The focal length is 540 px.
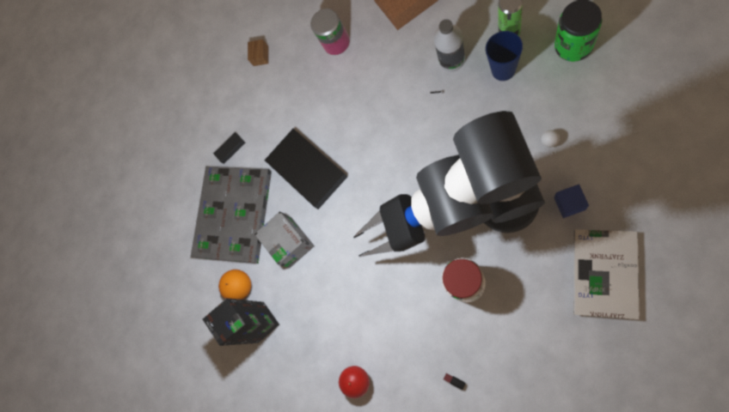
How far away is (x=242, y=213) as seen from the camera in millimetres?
1364

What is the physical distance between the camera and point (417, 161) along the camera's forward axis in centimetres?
131.0

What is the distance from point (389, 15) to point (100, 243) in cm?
98.7

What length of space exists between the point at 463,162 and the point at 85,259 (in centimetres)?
112.1

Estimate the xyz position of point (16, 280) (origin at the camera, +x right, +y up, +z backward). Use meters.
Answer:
(-0.978, -0.209, -1.517)

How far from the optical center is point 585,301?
113.8 cm

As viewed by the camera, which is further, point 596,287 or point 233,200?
point 233,200

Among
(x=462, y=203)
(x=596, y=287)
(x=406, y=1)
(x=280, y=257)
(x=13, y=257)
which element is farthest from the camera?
(x=13, y=257)

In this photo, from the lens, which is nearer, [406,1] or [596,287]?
[596,287]

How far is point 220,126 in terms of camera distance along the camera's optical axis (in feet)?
4.803

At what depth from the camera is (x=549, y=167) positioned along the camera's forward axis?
1.231 m

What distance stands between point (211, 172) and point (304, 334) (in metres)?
0.489

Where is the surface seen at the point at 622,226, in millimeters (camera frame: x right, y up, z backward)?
(560, -44, -1168)

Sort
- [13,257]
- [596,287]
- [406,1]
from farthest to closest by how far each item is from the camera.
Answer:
[13,257]
[406,1]
[596,287]

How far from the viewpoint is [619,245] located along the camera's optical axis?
1.145m

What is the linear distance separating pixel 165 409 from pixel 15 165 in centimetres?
87.8

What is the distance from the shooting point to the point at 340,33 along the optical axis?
1351 mm

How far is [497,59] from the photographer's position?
1.302m

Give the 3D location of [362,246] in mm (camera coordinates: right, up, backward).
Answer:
(-5, -98, -1297)

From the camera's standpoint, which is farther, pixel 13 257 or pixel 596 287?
pixel 13 257

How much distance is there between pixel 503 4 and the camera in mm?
1199

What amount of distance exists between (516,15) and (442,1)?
0.810ft

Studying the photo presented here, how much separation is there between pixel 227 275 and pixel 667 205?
1002 mm
